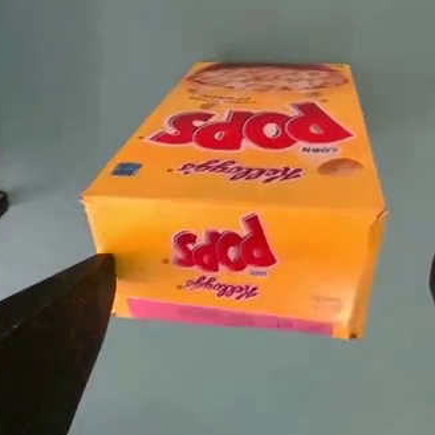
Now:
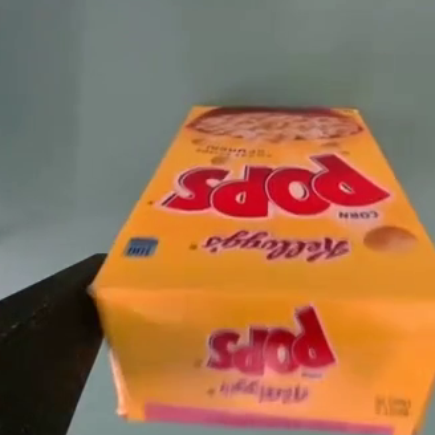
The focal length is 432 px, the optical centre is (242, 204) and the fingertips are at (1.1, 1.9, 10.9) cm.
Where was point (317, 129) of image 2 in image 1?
[304, 81]
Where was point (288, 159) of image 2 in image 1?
[269, 105]
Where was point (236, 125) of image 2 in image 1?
[231, 77]
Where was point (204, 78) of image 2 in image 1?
[206, 37]
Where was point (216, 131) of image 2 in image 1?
[211, 83]
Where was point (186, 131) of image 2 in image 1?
[184, 82]
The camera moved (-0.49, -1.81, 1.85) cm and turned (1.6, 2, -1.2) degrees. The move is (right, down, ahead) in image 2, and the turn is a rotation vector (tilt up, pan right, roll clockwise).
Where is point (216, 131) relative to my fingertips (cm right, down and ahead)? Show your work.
In image 1: (211, 83)
Lens distortion: small
With the camera's turn undone = (211, 83) rotated by (-1.6, -2, 1.2) degrees = (198, 95)
Shift in y = 95 − 131 = -36 px
Pixels from centre = 95 − 204 = -109 px
Depth = (focal length × move down − pixels from centre × move ahead) / shift = (432 × (-1.81) − (-109) × 1.85) / (-36) = (-781.92 − (-201.65)) / (-36) = -580.27 / (-36) = 16.1 cm
Right of the camera = (x − centre x) × depth / focal length = (216 − 242) × 16.1 / 432 = -1.0 cm
Down from the camera = (y − centre y) × depth / focal length = (131 − 204) × 16.1 / 432 = -2.7 cm
Offset = (right, down, depth) − fingertips = (-1.0, -2.7, 16.1) − (1.1, 1.9, 10.9) = (-2.1, -4.6, 5.2) cm
Is that point where the fingertips would close? no
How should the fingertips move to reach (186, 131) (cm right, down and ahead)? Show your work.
In image 1: (184, 82)
Lens distortion: small
With the camera's turn undone = (184, 82) rotated by (-1.6, -2, 1.2) degrees = (172, 93)
Shift in y = 93 − 131 = -38 px
Pixels from centre = 93 − 204 = -111 px
Depth = (focal length × move down − pixels from centre × move ahead) / shift = (432 × (-1.81) − (-111) × 1.85) / (-38) = (-781.92 − (-205.35)) / (-38) = -576.57 / (-38) = 15.2 cm
Right of the camera = (x − centre x) × depth / focal length = (186 − 242) × 15.2 / 432 = -2.0 cm
Down from the camera = (y − centre y) × depth / focal length = (131 − 204) × 15.2 / 432 = -2.6 cm
Offset = (right, down, depth) − fingertips = (-2.0, -2.6, 15.2) − (1.1, 1.9, 10.9) = (-3.1, -4.5, 4.3) cm
Is that point where the fingertips would close? no
